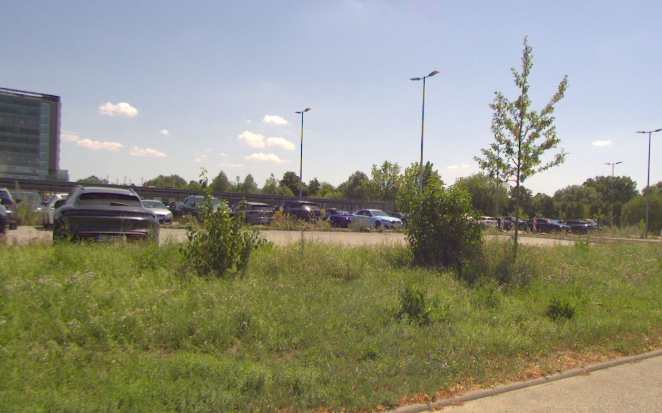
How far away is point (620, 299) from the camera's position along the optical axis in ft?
28.8

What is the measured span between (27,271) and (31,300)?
200 cm

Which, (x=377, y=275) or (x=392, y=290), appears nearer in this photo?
(x=392, y=290)

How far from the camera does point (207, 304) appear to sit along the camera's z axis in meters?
6.20

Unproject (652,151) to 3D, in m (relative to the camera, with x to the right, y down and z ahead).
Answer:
(31.07, -5.12, 49.62)

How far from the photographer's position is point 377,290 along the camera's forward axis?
7.53 metres

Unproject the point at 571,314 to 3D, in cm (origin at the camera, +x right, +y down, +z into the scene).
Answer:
(347, 150, 738)

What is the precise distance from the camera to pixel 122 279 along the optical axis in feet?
22.3

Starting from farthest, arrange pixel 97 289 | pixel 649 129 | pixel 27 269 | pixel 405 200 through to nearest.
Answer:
pixel 649 129
pixel 405 200
pixel 27 269
pixel 97 289

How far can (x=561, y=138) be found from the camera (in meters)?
11.0

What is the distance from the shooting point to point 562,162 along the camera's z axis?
10.6 meters

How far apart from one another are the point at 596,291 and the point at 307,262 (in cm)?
524

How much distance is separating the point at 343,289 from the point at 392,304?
112 centimetres

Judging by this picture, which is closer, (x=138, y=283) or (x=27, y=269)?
(x=138, y=283)

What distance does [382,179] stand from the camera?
72.6 meters

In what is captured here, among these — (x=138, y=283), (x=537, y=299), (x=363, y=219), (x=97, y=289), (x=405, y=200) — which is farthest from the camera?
(x=363, y=219)

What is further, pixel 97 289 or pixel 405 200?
pixel 405 200

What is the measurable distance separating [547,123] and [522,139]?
2.12 feet

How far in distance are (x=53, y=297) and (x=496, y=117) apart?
862cm

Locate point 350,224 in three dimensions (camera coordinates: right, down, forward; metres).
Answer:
(1.24, 1.09, 32.55)

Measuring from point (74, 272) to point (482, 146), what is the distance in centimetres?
801

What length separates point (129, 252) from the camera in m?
9.23

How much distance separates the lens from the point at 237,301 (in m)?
6.03
